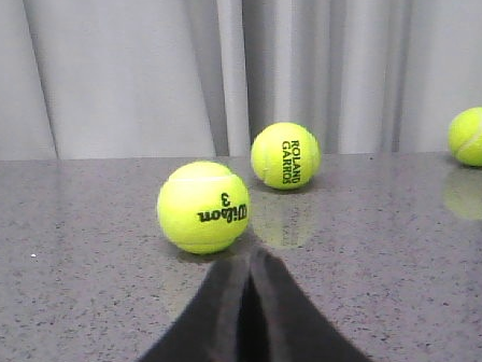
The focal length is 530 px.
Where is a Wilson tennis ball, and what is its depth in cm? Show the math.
Location: (203, 199)
Opposite edges: (203, 162), (203, 253)
Span in the image = 253 - 162 = 91 px
True span ≈ 6.5 cm
Distance from the camera = focal length × true span / span in the image = 530 × 6.5 / 91 = 37.9 cm
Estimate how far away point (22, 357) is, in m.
0.280
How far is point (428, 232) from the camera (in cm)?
42.5
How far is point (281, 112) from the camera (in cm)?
66.0
